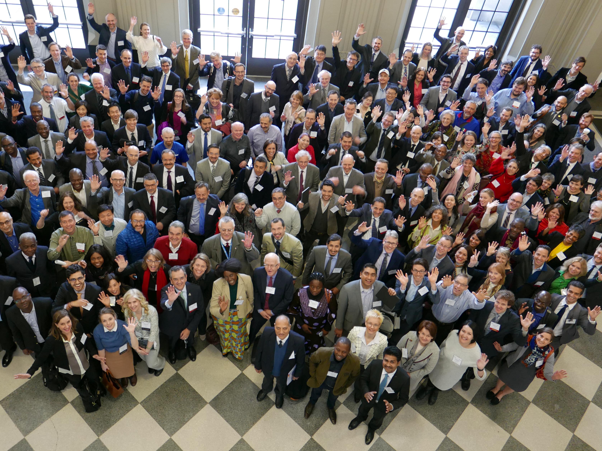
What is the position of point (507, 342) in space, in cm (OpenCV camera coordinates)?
(238, 136, 540)

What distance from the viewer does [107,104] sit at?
289 inches

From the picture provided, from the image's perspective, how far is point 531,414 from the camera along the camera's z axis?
5554 mm

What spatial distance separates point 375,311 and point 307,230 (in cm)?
212

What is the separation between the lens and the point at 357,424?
16.7ft

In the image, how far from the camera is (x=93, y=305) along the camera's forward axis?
15.6 feet

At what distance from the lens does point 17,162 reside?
6.21m

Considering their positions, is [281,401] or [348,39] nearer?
[281,401]

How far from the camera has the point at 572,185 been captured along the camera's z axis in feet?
22.6

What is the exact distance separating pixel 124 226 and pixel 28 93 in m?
6.42

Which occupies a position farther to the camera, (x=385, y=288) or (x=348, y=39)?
(x=348, y=39)

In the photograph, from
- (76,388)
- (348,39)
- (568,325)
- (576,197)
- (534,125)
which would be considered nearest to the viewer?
(76,388)

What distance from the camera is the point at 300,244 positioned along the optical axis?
18.3ft

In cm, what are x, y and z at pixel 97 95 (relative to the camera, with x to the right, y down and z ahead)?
(-336, -216, 729)

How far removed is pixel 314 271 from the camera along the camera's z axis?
5573 millimetres

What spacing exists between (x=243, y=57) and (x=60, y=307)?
8.17 metres

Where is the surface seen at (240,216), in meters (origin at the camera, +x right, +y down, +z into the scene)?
(-0.78, -0.11, 5.74)

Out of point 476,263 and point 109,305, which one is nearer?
point 109,305

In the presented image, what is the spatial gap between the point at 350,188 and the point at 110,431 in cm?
440

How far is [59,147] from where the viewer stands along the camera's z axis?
6.30 m

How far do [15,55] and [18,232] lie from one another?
5.64m

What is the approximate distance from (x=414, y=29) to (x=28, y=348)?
10.2 m

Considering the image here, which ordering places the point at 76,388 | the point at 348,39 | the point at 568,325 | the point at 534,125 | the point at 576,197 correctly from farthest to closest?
1. the point at 348,39
2. the point at 534,125
3. the point at 576,197
4. the point at 568,325
5. the point at 76,388
